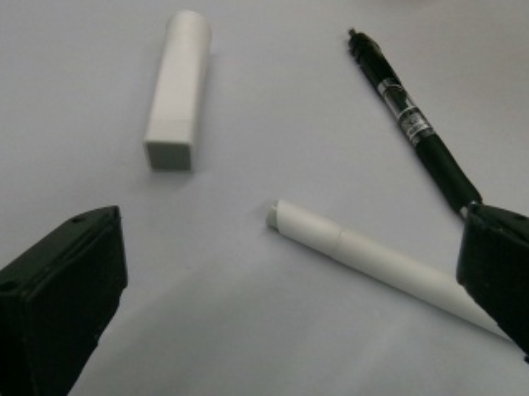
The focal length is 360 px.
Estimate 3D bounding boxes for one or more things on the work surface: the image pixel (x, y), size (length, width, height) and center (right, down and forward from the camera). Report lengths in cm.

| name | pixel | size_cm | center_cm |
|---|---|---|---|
| white rectangular stick | [169, 136] | [8.5, 2.2, 2.4] | [-3.9, -5.2, 16.8] |

